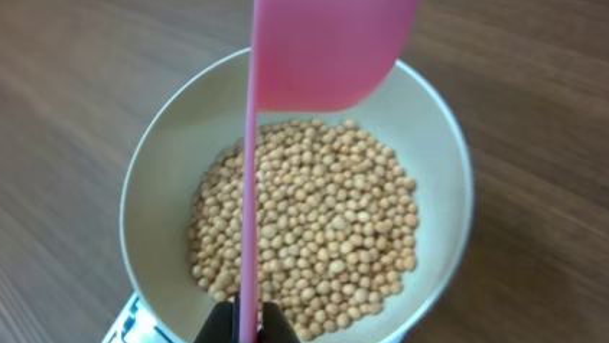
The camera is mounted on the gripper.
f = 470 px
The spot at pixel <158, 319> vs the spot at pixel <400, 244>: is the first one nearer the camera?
Yep
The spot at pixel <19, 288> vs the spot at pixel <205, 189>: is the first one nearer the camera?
Nope
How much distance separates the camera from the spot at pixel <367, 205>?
26.0 cm
